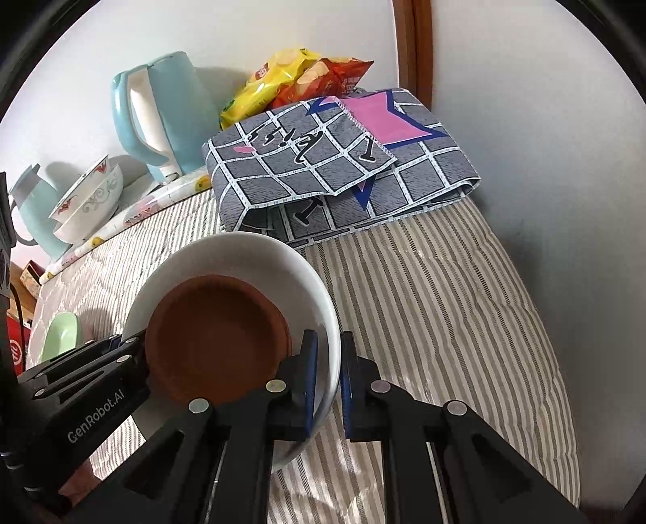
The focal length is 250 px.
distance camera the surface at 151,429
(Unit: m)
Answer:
0.081 m
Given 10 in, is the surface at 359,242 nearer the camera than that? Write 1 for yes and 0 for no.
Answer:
1
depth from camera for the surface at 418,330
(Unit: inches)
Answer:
6.7 in
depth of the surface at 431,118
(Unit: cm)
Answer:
22.4 cm
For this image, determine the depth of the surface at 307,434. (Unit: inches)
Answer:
2.4 in
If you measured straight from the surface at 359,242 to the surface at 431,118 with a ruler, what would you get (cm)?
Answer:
17.5 cm
